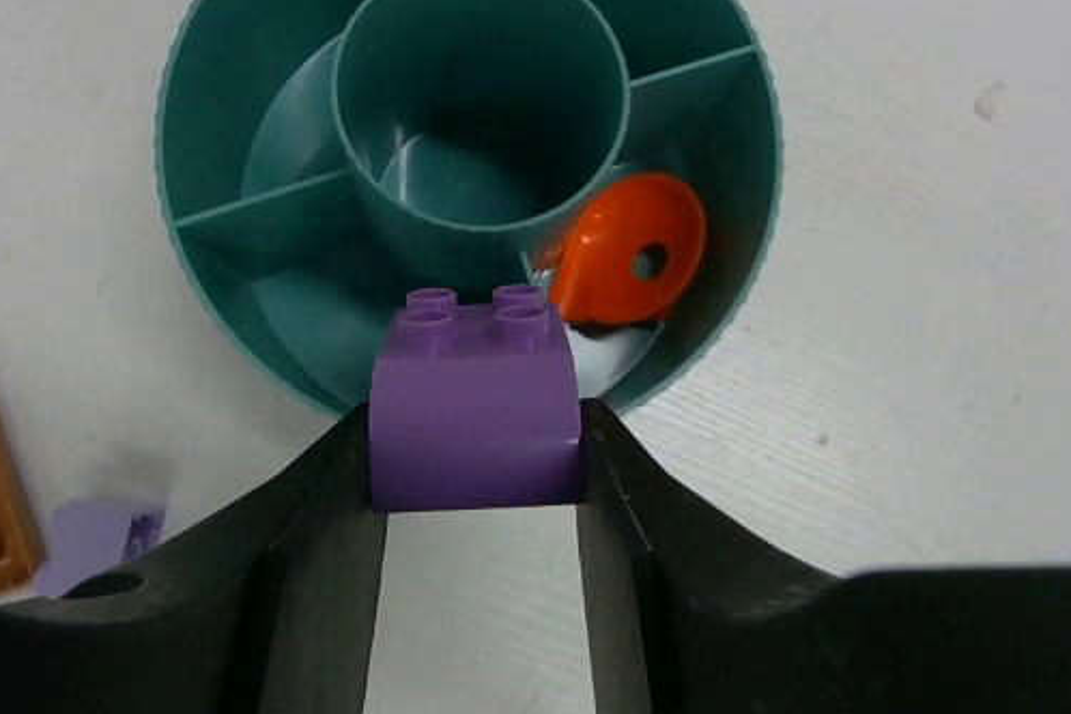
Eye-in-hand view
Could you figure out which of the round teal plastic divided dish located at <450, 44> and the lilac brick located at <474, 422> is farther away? The round teal plastic divided dish
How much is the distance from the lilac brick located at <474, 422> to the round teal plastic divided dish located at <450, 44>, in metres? Around 0.120 m
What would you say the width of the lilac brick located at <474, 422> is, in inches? Around 1.2 in
